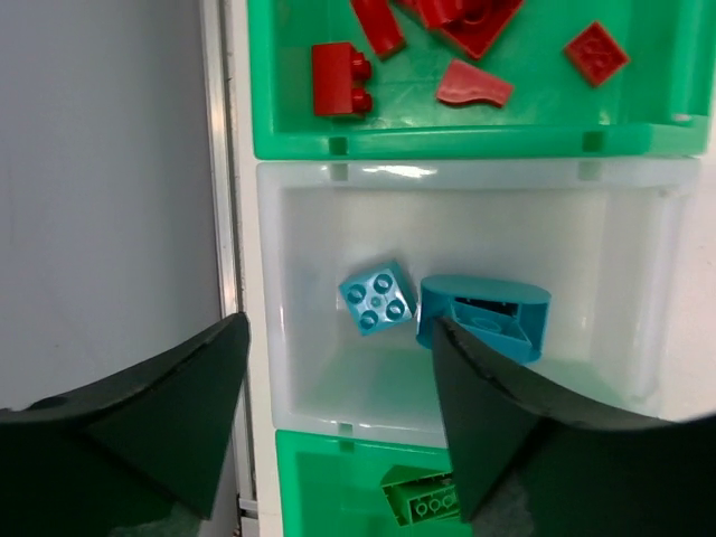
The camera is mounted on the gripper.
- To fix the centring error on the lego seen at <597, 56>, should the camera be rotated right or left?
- right
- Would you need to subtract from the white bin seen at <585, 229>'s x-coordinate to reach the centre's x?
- yes
